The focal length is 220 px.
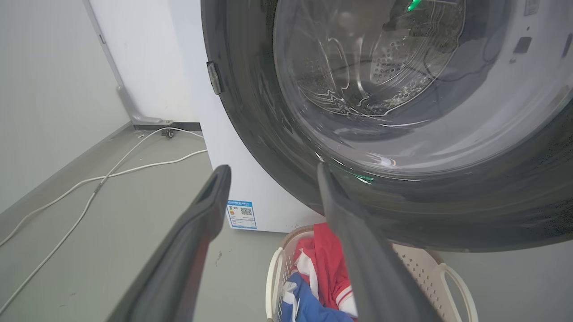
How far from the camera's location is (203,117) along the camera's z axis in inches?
15.95

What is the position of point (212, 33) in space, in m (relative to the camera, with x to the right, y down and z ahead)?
(-0.095, -0.160, 0.287)

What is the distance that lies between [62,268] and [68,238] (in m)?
0.112

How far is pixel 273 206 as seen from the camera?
0.527 meters

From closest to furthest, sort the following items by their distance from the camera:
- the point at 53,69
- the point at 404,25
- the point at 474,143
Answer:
the point at 404,25
the point at 474,143
the point at 53,69

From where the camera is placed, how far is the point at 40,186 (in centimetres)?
72.8

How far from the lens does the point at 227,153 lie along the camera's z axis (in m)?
0.450

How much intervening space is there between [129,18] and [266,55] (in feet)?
2.954

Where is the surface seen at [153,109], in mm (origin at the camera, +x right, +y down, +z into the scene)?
(-670, -229, 1105)

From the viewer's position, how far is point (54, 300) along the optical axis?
49.4 cm

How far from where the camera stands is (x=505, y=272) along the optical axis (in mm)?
498

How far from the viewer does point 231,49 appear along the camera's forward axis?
0.302 m

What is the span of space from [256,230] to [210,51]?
49.3 cm

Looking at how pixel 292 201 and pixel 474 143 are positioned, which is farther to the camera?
pixel 292 201

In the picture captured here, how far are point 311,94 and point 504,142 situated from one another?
0.335 m

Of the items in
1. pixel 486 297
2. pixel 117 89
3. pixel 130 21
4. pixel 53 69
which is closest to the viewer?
pixel 486 297

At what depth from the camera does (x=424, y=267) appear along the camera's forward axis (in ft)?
1.332

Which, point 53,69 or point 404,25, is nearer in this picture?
point 404,25

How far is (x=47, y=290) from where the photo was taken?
514mm

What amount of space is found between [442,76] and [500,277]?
1.706 feet

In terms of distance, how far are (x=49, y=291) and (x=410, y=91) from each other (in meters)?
0.951

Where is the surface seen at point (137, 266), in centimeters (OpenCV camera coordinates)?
(-38.6, 29.5, 55.9)

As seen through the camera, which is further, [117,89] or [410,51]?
[117,89]
